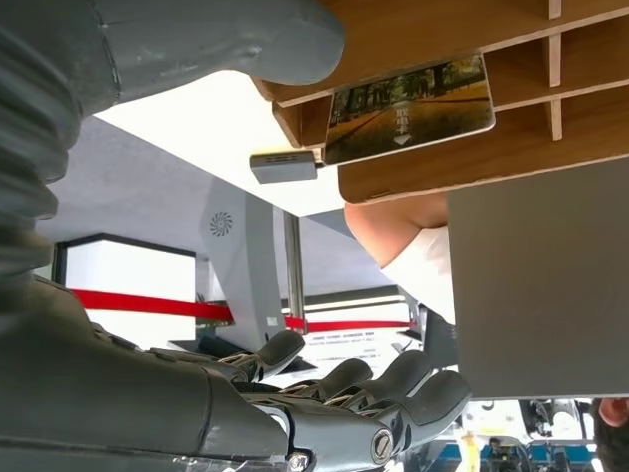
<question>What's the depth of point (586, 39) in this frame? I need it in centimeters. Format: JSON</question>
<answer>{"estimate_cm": 14.9}</answer>
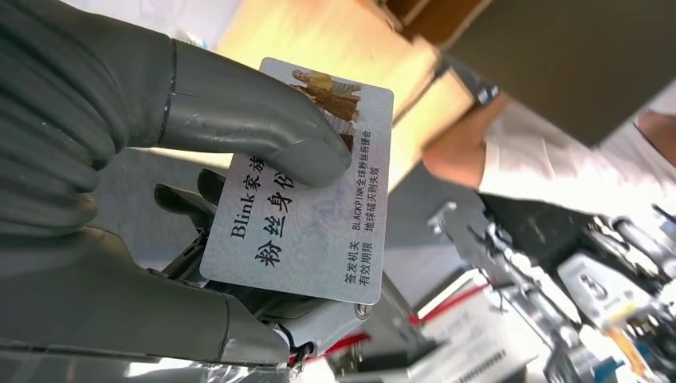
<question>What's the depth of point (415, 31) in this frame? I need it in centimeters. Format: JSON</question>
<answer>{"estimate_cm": 26.0}</answer>
